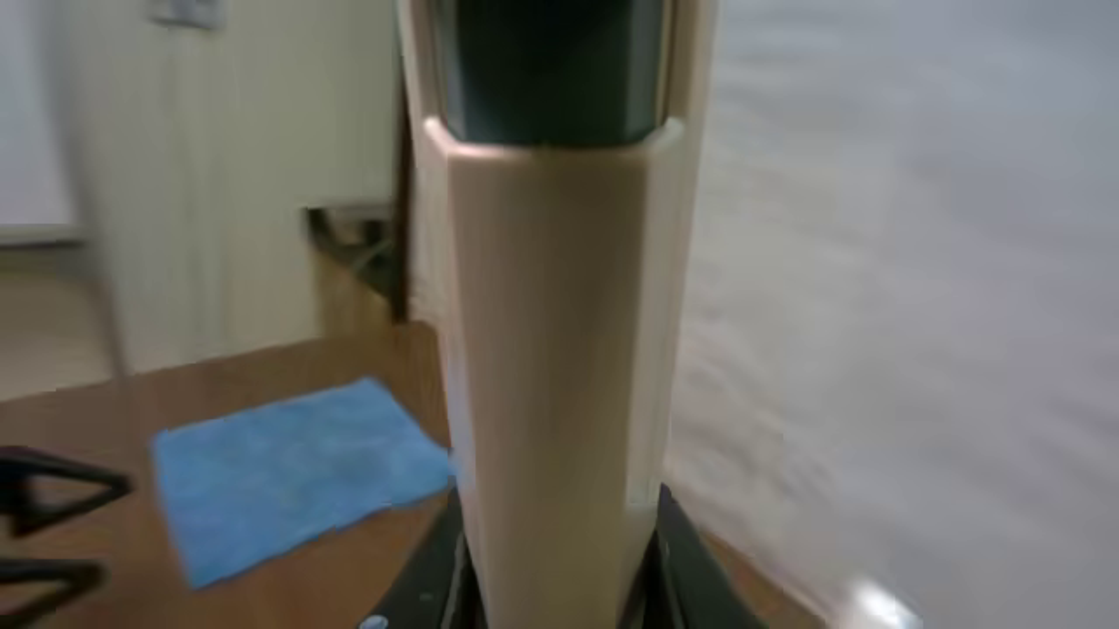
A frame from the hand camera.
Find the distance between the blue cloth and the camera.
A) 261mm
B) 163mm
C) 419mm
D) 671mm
D)
